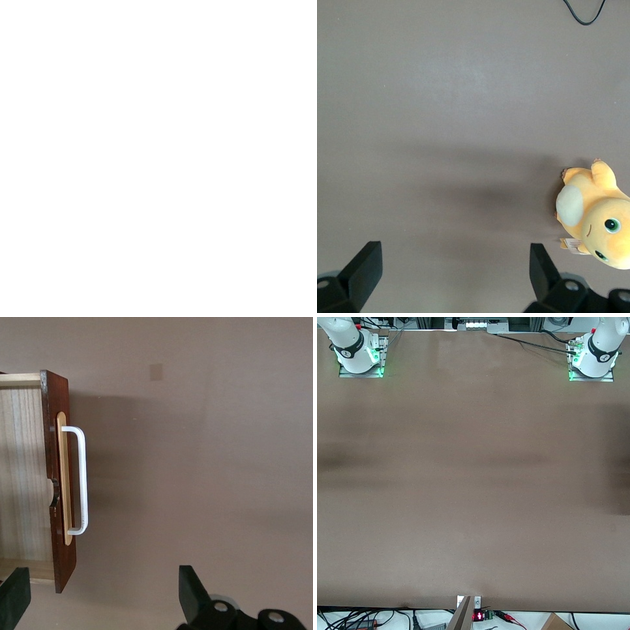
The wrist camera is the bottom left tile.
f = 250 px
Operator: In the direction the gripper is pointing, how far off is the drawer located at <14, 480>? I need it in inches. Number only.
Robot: 10
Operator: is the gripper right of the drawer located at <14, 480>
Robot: yes
